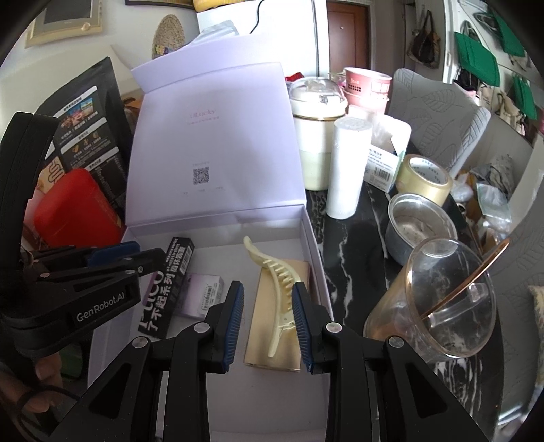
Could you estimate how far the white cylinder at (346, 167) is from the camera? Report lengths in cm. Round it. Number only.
22
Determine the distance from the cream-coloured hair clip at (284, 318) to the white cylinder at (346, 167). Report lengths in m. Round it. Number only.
0.17
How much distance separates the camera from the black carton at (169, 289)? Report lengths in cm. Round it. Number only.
19
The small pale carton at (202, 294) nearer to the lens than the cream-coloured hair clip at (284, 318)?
nope
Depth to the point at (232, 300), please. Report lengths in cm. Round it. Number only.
10
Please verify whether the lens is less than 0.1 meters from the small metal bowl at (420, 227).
nope
